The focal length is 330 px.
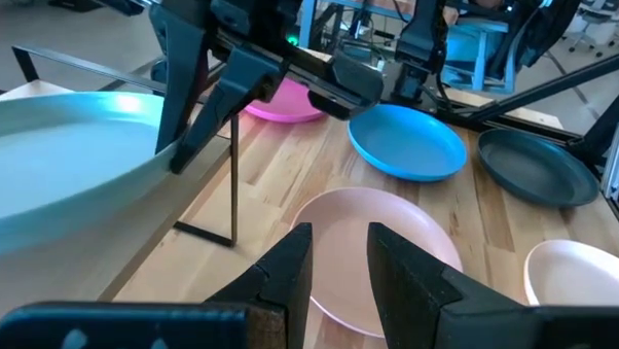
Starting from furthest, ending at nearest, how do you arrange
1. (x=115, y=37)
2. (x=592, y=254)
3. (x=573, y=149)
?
1. (x=115, y=37)
2. (x=573, y=149)
3. (x=592, y=254)

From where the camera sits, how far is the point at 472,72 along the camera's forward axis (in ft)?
6.742

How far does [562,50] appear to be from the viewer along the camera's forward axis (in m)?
3.708

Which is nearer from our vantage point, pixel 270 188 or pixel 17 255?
pixel 17 255

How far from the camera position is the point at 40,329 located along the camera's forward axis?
0.034 m

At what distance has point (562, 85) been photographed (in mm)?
589

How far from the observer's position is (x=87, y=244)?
0.617ft

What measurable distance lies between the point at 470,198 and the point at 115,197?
0.487m

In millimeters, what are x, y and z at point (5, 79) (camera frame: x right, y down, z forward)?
(-1854, -577, 2048)

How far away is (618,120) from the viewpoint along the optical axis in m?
0.586

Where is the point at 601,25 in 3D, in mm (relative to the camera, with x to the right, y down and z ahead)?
(3243, -1659, 3655)

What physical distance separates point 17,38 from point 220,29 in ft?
10.661

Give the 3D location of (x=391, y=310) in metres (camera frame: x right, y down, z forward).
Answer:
(0.020, 0.034, 0.082)

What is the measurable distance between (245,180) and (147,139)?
8.84 inches

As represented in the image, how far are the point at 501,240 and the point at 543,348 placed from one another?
477 millimetres

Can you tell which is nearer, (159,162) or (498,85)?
(159,162)

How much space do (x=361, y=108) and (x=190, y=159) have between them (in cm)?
10.5

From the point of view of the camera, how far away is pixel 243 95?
18.4cm

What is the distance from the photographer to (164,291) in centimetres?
32.5

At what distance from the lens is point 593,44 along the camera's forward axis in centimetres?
370.2

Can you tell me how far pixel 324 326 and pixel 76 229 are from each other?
0.804ft

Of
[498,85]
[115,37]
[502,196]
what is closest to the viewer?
[502,196]

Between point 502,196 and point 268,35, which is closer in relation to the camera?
point 268,35
